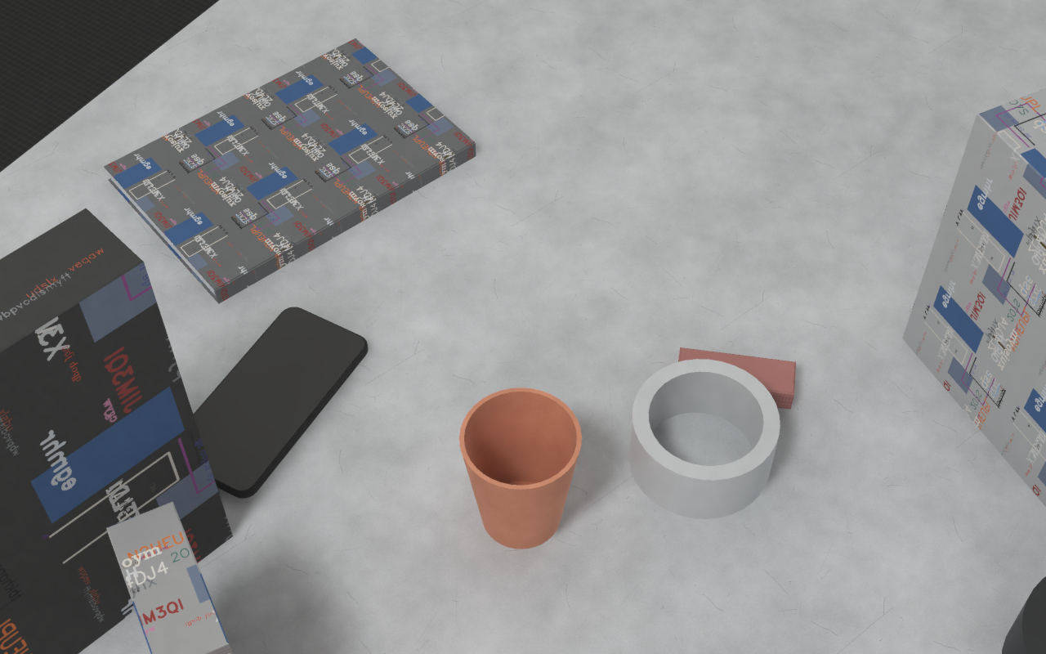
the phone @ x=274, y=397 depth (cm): 99.3
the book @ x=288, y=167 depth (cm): 112.6
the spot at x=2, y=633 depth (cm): 81.2
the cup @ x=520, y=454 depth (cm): 93.5
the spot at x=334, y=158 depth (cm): 113.2
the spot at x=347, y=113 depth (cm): 116.5
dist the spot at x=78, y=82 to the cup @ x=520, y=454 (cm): 166.8
